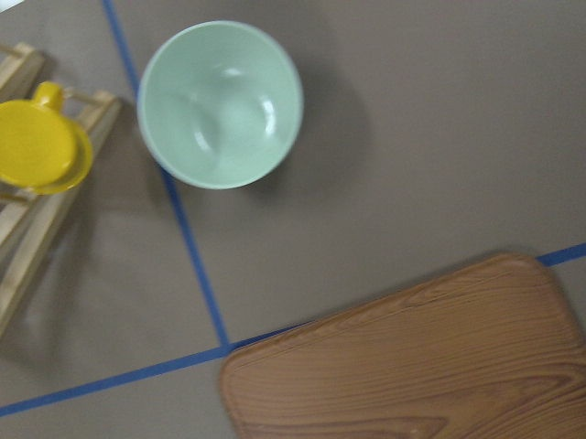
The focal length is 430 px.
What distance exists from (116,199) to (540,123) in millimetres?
394

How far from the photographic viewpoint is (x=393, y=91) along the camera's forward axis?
0.37 meters

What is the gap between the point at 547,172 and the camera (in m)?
0.35

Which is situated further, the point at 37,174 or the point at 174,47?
the point at 174,47

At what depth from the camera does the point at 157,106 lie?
0.37m

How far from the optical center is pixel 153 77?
0.36 metres

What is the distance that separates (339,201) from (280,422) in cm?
20.7

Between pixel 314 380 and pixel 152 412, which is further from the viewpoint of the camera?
pixel 152 412

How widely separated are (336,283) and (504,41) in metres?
0.25

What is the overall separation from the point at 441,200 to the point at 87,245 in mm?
348

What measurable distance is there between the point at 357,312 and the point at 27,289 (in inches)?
13.62

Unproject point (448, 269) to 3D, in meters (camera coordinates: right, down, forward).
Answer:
(0.132, 0.040, 0.364)

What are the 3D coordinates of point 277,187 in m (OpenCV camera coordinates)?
(-0.014, -0.032, 0.396)

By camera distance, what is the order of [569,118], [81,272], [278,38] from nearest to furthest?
[569,118], [278,38], [81,272]

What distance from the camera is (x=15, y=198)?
0.37 metres

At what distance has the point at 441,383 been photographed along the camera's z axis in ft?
1.17

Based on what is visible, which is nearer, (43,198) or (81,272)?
(43,198)

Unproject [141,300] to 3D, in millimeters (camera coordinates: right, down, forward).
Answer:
(-151, 78, 423)

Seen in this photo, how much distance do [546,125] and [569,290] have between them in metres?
0.14

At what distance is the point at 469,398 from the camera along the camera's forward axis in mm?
352

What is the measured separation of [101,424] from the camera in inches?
16.96

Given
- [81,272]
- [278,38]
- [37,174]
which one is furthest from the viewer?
[81,272]

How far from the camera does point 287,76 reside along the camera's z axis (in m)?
0.34
